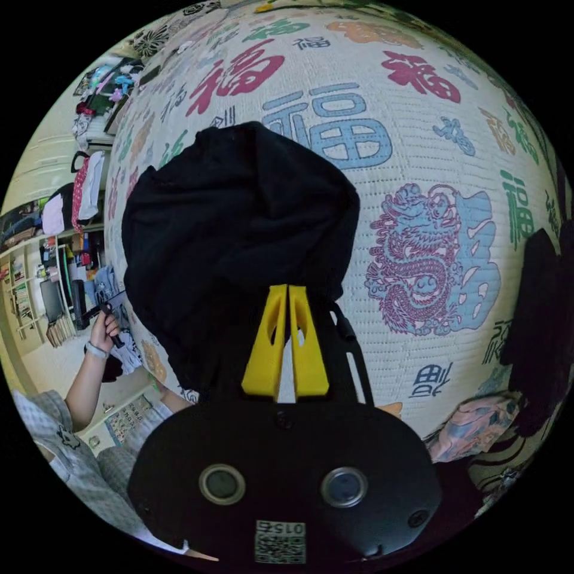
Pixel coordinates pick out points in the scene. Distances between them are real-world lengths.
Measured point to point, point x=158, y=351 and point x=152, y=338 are 5.3cm apart.
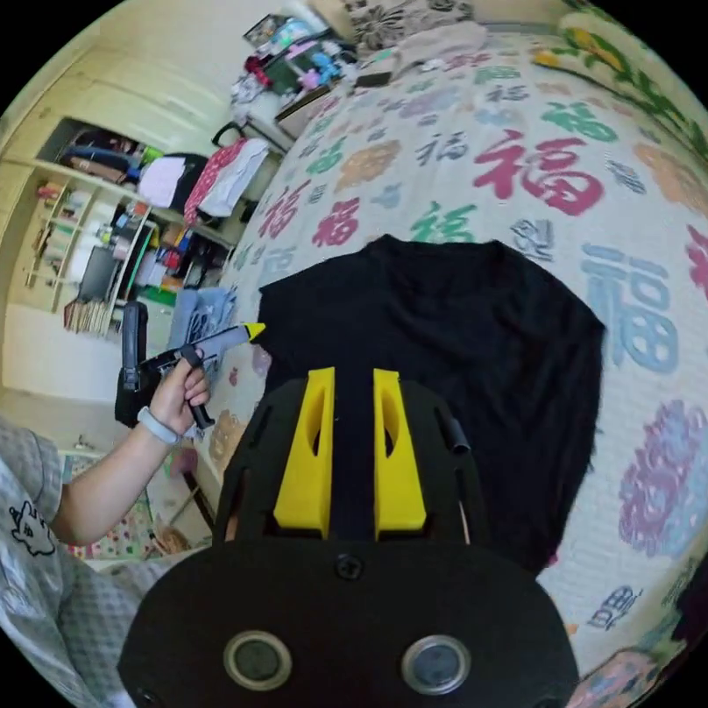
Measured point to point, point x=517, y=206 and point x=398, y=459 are 38.6cm apart.
